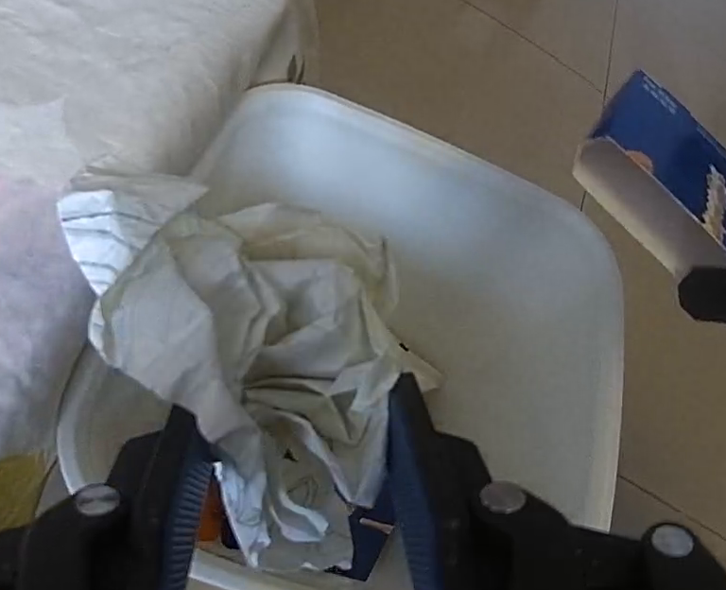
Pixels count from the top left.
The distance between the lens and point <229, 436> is 0.111 m.
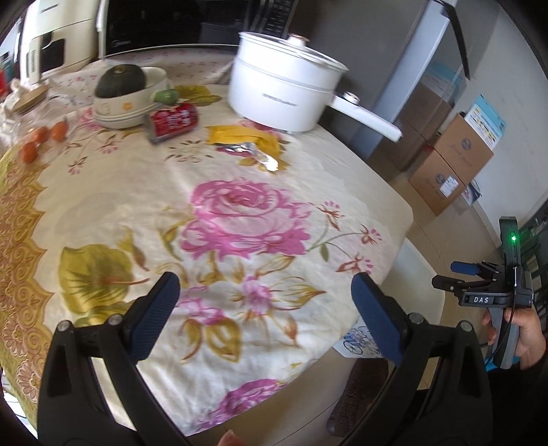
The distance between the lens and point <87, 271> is 0.162 m.
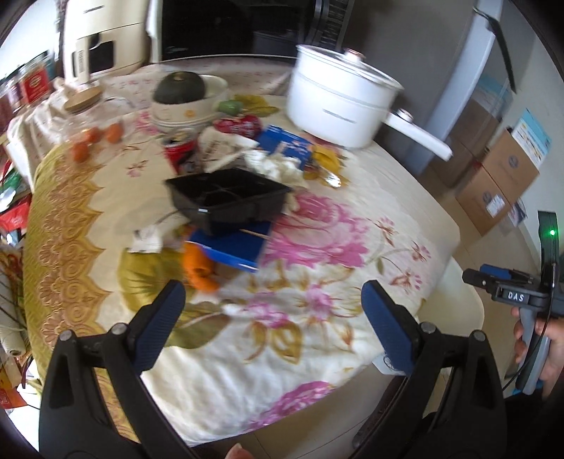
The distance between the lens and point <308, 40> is 0.389 m.
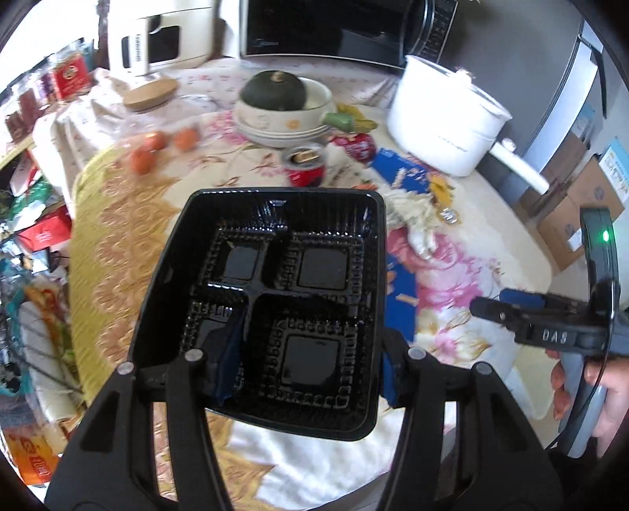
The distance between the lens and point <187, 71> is 0.323 m.
